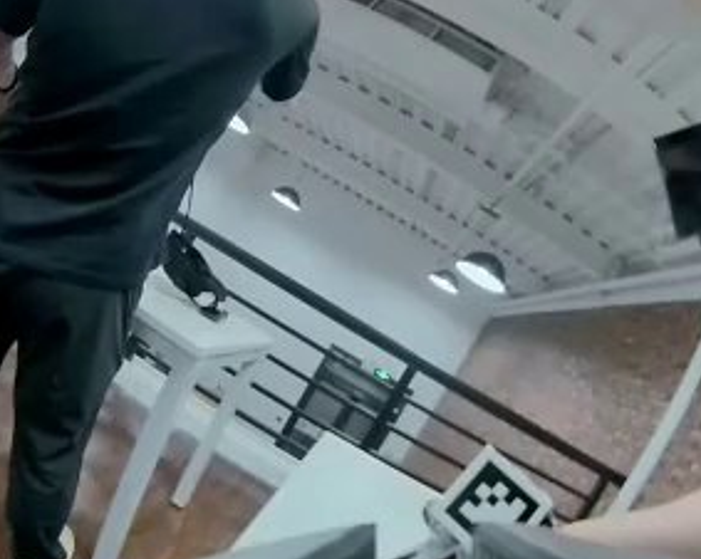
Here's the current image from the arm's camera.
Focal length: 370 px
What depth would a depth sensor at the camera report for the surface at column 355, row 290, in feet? 16.5 ft
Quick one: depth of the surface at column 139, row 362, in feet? 6.5 ft
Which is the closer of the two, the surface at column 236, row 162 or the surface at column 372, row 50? the surface at column 372, row 50
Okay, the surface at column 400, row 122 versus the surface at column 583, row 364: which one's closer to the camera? the surface at column 583, row 364
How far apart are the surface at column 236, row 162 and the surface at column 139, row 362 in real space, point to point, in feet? 12.7 ft
